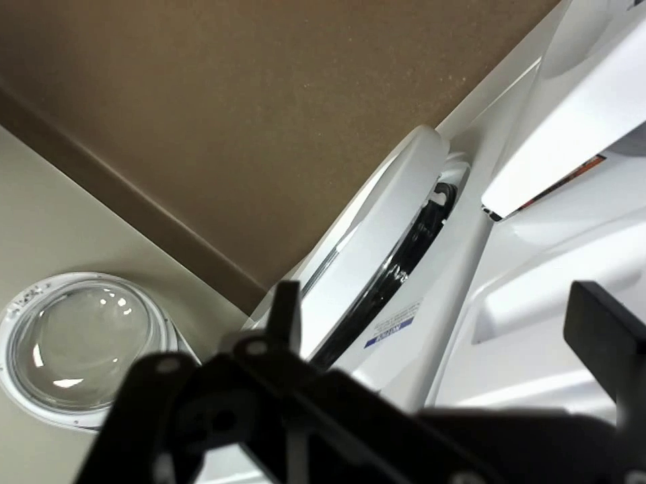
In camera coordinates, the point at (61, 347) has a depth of 1.53 m.
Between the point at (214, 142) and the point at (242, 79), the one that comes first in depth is the point at (242, 79).
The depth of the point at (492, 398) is 0.23 m.
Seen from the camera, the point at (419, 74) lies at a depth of 1.11 m.
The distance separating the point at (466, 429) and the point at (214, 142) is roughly 1.55 m.
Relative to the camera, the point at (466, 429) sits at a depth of 0.09 m.
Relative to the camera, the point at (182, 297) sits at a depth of 1.85 m.
